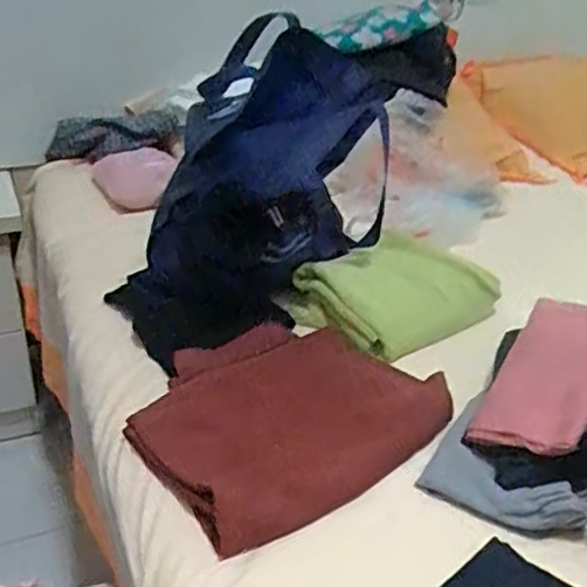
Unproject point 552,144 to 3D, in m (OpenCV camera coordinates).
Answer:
(0.547, -0.315, 1.491)

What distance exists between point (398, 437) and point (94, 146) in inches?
34.18

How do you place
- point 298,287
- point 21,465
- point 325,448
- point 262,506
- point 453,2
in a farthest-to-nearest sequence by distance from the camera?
point 453,2, point 21,465, point 298,287, point 325,448, point 262,506

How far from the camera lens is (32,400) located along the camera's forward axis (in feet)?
4.25

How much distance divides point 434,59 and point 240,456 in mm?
995

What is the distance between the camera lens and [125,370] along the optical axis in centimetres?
84.5

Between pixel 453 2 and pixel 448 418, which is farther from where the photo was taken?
pixel 453 2

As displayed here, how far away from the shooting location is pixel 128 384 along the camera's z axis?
0.83 m

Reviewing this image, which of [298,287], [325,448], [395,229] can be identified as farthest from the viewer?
[395,229]

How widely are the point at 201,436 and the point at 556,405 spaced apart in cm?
34.1

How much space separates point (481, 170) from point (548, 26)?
772 mm

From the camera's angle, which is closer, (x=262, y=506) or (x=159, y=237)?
(x=262, y=506)

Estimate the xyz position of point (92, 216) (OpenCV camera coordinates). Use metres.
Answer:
(-0.309, -0.118, 1.072)

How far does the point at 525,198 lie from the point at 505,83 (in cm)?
51.5

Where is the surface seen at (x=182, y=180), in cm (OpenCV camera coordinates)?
(-14.3, -14.6, 90.1)

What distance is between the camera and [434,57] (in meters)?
1.38

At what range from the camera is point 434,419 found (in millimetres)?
740

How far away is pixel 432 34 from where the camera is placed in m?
1.40

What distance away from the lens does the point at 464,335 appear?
87.7 centimetres

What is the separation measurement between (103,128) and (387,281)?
646mm

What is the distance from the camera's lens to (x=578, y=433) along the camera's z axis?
629mm

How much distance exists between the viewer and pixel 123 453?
2.369ft

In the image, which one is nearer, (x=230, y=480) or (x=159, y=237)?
(x=230, y=480)
